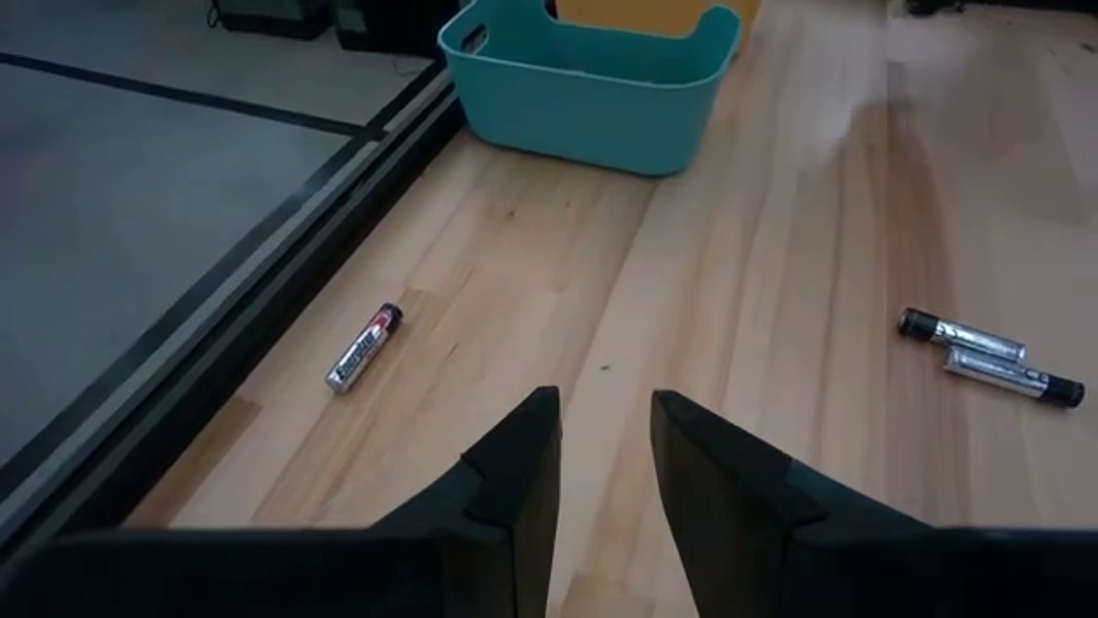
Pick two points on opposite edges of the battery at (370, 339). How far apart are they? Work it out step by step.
Real size ≈ 4.4 cm
Edges: (332, 389), (396, 307)
Size in pixels = √((396 − 332)² + (389 − 307)²) = 104 px
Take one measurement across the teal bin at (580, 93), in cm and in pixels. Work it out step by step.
Real size ≈ 13.6 cm
Edges: (455, 84), (716, 91)
Size in pixels = √((716 − 455)² + (91 − 84)²) = 261 px
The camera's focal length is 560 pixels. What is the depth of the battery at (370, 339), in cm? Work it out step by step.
Depth = focal length × real size / size in pixels = 560 × 4.4 / 104 = 23.7 cm
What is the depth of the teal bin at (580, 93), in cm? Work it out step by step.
Depth = focal length × real size / size in pixels = 560 × 13.6 / 261 = 29.2 cm
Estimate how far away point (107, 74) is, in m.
2.198
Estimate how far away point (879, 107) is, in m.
0.346
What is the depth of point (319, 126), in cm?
188.9
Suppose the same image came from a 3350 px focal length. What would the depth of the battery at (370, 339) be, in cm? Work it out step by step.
Depth = focal length × real size / size in pixels = 3350 × 4.4 / 104 = 141.7 cm
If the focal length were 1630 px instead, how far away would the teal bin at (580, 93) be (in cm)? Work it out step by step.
Depth = focal length × real size / size in pixels = 1630 × 13.6 / 261 = 84.9 cm
